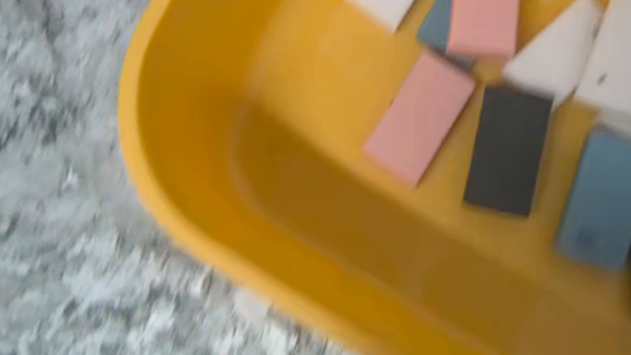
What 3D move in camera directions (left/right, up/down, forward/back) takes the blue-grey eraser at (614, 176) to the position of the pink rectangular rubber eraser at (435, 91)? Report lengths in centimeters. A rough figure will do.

6 centimetres left, then 3 centimetres up, then 1 centimetre forward

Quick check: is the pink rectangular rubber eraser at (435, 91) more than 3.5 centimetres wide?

no

